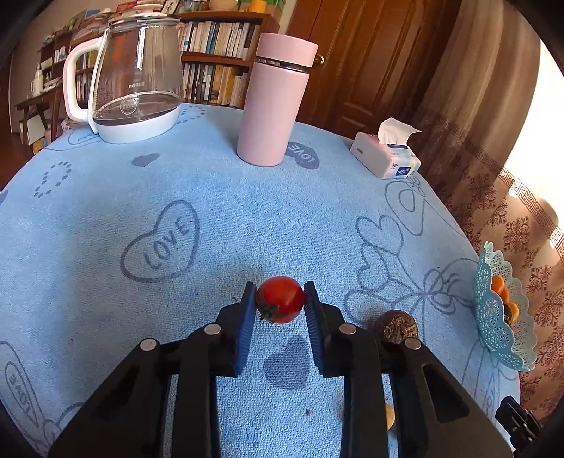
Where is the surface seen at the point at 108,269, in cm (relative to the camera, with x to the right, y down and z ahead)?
(-12.2, 2.6, 11.8)

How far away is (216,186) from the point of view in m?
0.20

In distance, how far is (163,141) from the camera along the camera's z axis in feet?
0.79

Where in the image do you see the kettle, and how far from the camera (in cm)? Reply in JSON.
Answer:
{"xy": [134, 78], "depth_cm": 18.0}

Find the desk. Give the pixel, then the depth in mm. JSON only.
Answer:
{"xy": [247, 218], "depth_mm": 187}

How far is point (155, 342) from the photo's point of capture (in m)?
0.07

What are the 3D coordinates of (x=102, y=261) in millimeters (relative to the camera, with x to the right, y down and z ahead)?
(-131, 22, 119)

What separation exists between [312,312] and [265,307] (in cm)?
2.9

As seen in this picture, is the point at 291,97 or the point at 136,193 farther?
the point at 291,97

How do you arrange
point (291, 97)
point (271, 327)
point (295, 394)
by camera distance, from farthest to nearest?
1. point (291, 97)
2. point (271, 327)
3. point (295, 394)

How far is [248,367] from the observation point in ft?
0.36

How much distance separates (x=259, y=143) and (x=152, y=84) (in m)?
0.18

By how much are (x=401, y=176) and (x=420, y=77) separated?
1014 millimetres

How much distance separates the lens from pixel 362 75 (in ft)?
2.85

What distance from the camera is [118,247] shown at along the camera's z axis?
0.13 meters

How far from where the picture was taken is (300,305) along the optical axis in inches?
4.50

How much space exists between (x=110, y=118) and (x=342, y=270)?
12.91 inches

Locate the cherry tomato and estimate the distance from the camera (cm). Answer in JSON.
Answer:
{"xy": [281, 298], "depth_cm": 11.1}

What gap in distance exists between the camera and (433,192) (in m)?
0.39

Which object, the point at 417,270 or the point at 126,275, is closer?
the point at 126,275

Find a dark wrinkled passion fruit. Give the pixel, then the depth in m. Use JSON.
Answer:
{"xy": [396, 328], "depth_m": 0.129}
